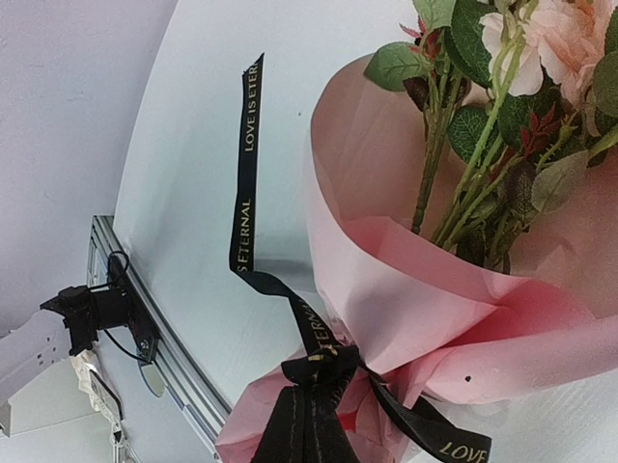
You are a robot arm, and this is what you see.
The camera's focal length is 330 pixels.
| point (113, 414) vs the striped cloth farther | Not in view |
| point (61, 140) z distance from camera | 425 millimetres |
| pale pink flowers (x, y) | (546, 39) |
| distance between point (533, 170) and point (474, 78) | 58 millimetres |
